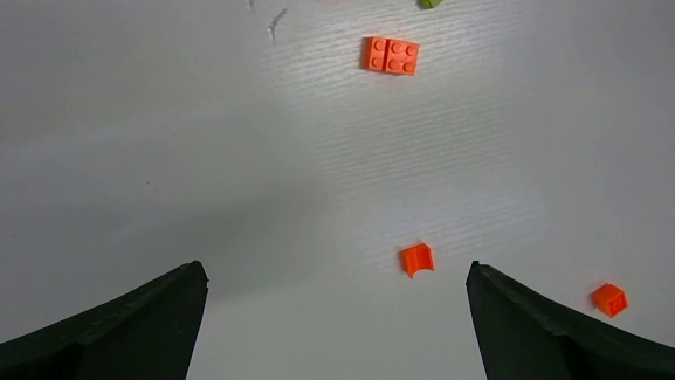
The width of the orange lego at (x=610, y=297) is 2.1 cm.
